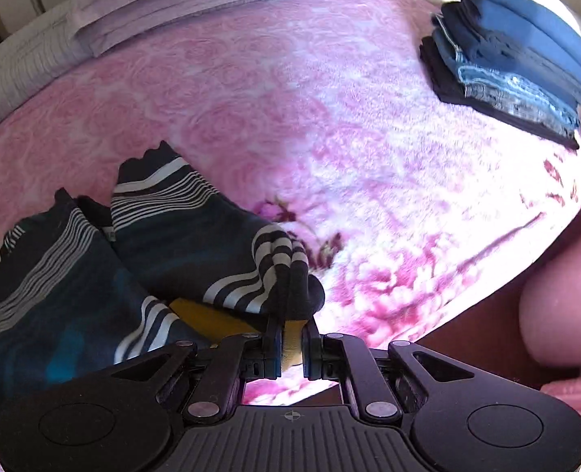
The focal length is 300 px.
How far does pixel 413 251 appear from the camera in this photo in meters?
0.333

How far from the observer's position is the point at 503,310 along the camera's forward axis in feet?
2.677

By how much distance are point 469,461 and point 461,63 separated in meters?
0.573

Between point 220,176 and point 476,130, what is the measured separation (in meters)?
0.432

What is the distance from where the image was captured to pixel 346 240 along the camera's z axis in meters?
0.339

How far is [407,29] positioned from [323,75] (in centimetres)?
35.4

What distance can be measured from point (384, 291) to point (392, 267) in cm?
3.1

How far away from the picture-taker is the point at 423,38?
1.736 feet

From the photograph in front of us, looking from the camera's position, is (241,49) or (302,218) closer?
(302,218)

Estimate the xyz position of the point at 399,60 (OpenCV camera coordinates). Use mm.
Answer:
(224, -367, 523)

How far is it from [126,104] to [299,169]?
1.215 ft

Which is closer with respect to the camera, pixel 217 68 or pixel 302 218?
pixel 302 218

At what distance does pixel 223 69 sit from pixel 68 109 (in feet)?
1.161

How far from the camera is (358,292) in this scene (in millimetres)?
312

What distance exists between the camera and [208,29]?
1.902 ft

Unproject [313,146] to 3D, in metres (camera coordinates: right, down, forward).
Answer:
(0.031, -0.123, 0.403)

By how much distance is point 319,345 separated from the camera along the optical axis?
9.4 centimetres

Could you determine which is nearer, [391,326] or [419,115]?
[391,326]

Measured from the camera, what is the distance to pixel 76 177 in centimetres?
39.8

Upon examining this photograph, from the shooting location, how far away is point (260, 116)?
0.432 m

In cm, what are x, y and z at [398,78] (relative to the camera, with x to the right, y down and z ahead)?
(20.3, -30.1, 49.3)
